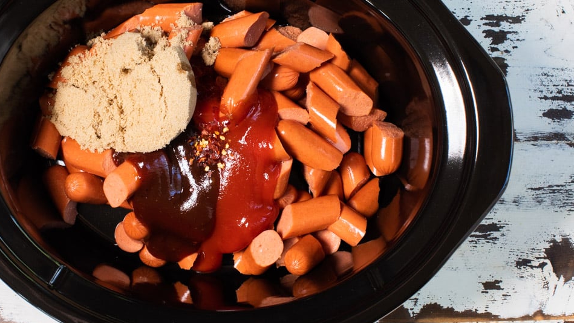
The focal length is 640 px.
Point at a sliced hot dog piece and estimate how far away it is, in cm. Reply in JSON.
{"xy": [159, 17], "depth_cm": 43.5}
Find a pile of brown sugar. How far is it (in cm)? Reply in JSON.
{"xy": [125, 93], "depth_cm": 41.4}
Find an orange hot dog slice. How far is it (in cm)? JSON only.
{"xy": [244, 83], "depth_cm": 41.6}
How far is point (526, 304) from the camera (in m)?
0.499
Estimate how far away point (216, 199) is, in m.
0.431
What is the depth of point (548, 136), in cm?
49.6
